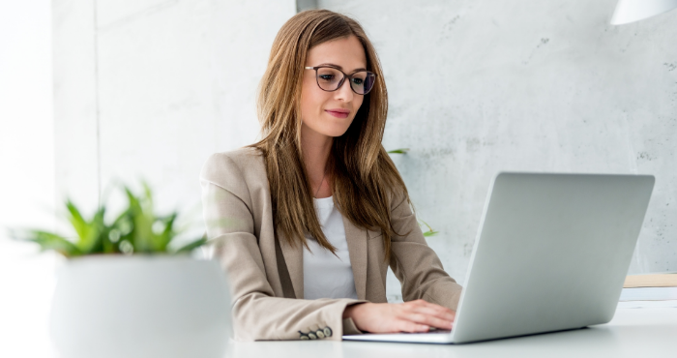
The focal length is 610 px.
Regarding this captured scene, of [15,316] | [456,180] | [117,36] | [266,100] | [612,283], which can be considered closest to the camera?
[612,283]

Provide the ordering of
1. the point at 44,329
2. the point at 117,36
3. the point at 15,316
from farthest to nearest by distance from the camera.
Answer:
the point at 117,36 → the point at 15,316 → the point at 44,329

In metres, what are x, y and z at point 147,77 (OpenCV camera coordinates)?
(-1.37, -0.72, 4.34)

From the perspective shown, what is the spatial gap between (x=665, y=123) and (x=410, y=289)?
1312 mm

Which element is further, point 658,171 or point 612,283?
point 658,171

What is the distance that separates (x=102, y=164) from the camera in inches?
183

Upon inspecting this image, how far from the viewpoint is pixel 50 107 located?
16.0 ft

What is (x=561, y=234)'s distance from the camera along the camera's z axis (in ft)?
3.03

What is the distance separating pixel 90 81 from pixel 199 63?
4.00 ft

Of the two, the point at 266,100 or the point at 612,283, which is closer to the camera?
the point at 612,283

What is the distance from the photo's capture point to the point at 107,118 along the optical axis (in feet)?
15.1

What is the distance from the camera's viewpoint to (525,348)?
85 centimetres

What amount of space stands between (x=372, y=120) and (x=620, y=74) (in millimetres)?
1141

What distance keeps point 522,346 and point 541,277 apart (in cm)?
12

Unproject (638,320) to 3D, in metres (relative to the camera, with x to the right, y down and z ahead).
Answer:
(0.61, 0.29, 1.22)

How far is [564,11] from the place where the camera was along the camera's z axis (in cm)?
257

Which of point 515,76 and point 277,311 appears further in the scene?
point 515,76

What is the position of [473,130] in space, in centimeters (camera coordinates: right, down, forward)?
(63, -23, 281)

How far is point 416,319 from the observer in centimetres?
106

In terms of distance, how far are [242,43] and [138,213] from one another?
3.33 m

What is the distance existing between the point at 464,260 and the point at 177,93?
2316 mm

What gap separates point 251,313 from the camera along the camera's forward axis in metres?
1.23

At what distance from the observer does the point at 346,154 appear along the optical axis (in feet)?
6.63
